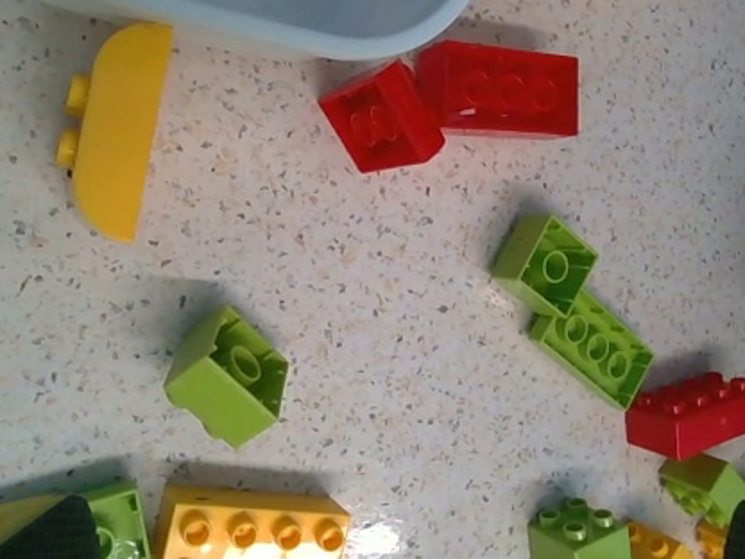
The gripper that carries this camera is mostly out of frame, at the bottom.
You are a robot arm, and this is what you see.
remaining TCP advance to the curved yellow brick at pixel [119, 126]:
0.124 m
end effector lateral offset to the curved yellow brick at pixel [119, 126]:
Left: 0.082 m
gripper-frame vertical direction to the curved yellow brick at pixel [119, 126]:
Up
